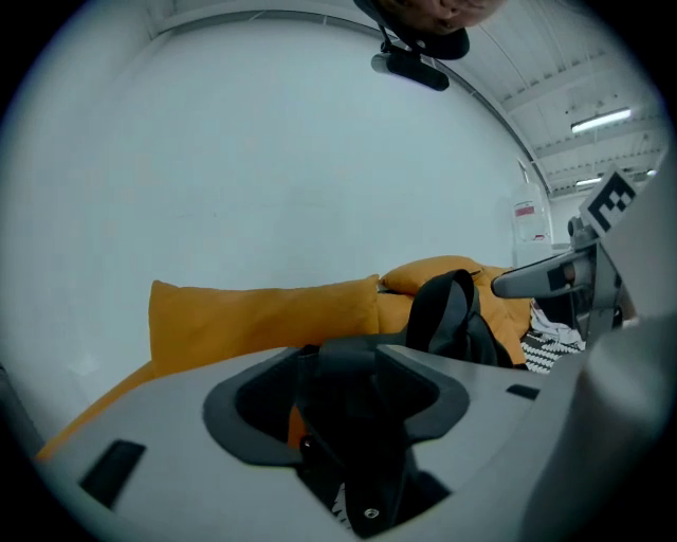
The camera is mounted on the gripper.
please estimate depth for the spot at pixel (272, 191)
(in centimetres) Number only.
43.1
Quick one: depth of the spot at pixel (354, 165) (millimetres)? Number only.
507
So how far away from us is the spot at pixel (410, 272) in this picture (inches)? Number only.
17.1
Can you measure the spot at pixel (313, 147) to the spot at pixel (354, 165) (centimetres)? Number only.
15.6
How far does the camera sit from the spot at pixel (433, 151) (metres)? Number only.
0.628
